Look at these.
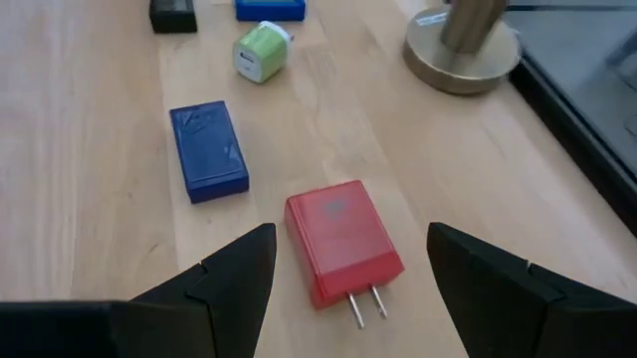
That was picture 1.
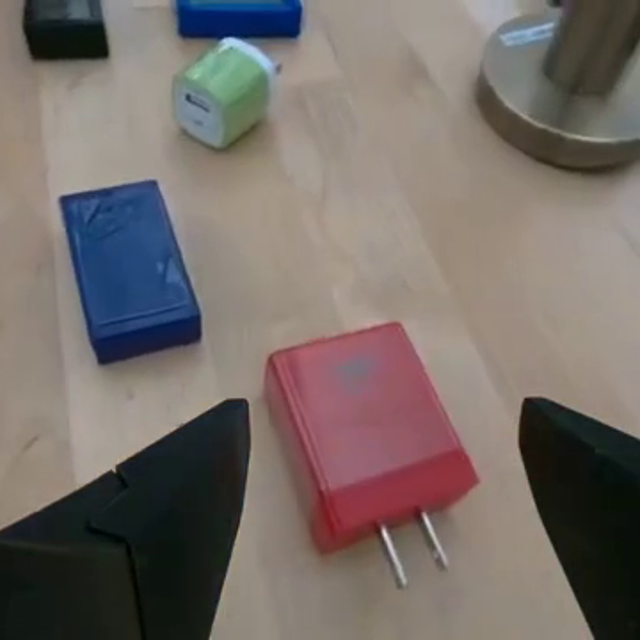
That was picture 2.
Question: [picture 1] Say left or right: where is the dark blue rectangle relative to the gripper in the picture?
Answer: Left.

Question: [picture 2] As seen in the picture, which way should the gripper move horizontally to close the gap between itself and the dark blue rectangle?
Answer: Left.

